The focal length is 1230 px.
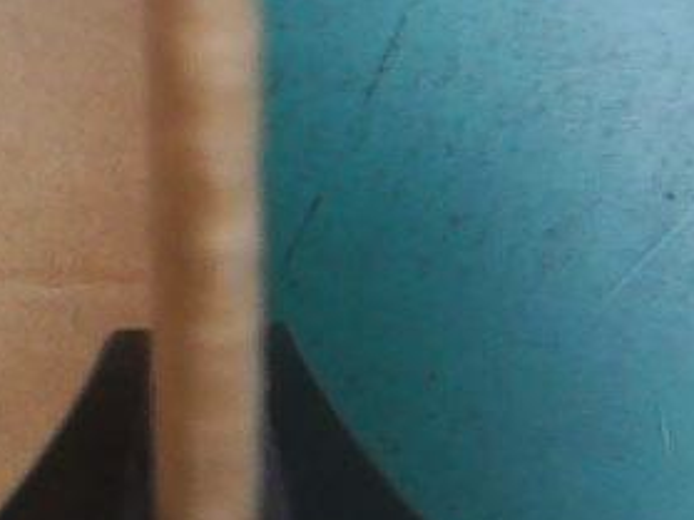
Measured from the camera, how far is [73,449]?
3.73 inches

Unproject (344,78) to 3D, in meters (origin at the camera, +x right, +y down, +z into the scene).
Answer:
(0.000, -0.049, 0.334)

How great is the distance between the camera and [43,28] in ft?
0.490

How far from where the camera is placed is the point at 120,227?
15.8cm

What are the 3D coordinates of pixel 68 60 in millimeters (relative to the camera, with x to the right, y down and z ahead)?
(-35, -25, 151)

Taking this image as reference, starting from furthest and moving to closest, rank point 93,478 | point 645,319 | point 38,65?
point 645,319 → point 38,65 → point 93,478

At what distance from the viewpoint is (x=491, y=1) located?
32.7cm

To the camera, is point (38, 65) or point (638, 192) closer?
point (38, 65)

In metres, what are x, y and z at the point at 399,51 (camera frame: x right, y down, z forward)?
(0.014, -0.056, 0.331)

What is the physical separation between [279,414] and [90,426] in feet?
0.051

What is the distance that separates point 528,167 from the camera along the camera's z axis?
0.323m

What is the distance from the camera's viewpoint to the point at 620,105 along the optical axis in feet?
1.048

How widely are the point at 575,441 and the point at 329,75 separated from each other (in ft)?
0.364

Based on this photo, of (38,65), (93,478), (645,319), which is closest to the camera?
(93,478)

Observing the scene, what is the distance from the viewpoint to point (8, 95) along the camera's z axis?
0.499 feet

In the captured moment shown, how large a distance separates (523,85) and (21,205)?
19.3 centimetres

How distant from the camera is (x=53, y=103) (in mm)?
153

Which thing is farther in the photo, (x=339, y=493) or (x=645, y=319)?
(x=645, y=319)

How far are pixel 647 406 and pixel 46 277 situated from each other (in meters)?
0.192

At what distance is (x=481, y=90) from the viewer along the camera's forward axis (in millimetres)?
326

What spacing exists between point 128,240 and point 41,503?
0.074m

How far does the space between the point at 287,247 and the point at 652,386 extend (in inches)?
3.76
